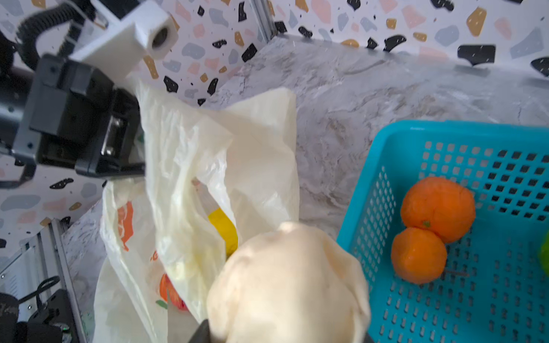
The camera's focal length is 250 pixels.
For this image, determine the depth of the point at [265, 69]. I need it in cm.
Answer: 64.2 centimetres
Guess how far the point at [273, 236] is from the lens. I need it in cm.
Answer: 9.1 centimetres
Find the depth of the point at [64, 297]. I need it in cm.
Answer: 42.8 centimetres
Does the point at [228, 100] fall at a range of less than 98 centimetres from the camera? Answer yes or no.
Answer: Yes
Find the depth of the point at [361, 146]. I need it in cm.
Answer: 40.4 centimetres
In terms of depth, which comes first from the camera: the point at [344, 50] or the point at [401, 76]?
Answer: The point at [401, 76]
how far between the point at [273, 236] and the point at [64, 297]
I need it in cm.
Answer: 53.0 centimetres
